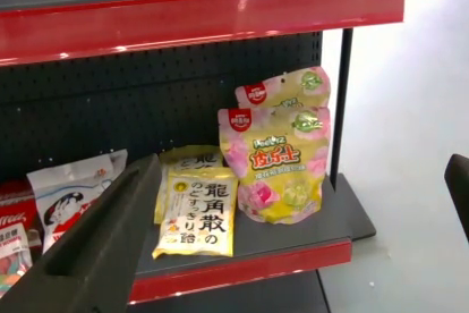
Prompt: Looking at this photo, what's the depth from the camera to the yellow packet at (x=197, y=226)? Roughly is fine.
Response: 0.63 m.

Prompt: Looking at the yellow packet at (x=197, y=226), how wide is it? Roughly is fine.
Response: The yellow packet at (x=197, y=226): about 0.12 m.

